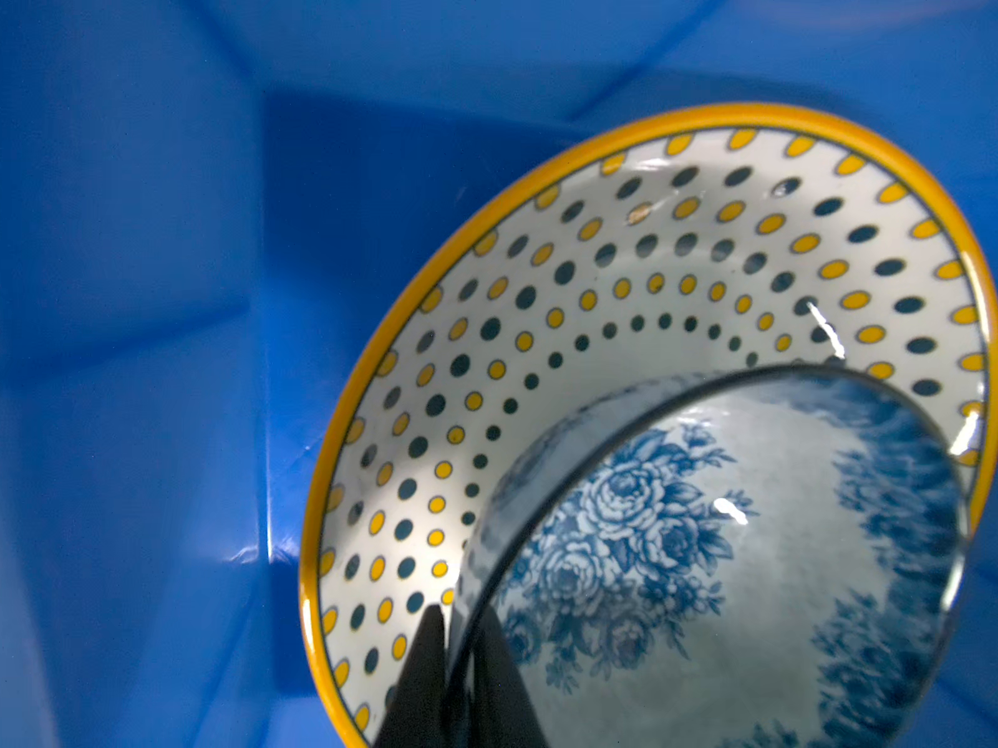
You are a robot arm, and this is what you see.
<question>Operator question: how far should I jog the arm left/right and up/down to center on the dotted plate near x=733, y=237? Reply in plain English.</question>
<answer>7.7 centimeters right and 7.0 centimeters up in the gripper's own frame.</answer>
<question>How far ahead, along the approach direction, is the dotted plate near x=733, y=237 from the gripper fingers? Reply in plain English.</question>
<answer>About 5.6 centimeters.</answer>
